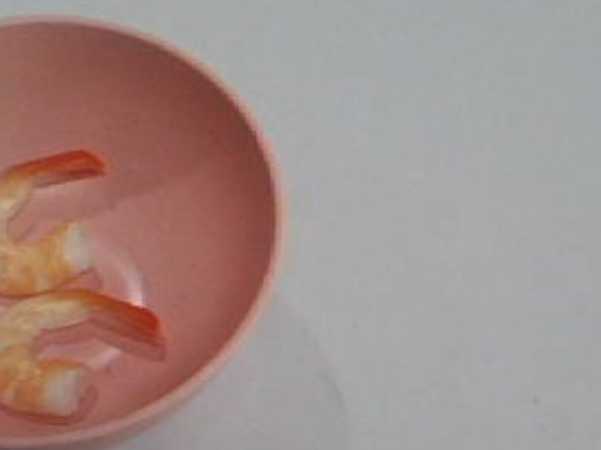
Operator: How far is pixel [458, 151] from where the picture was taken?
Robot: 38.8 cm or so.
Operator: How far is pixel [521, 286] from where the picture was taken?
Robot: 36.2 cm or so.
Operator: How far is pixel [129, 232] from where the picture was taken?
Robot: 34.4 cm or so.
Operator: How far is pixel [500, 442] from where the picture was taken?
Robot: 33.4 cm or so.
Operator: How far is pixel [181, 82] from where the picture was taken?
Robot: 32.8 cm or so.
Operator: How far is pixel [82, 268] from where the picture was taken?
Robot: 33.6 cm or so.
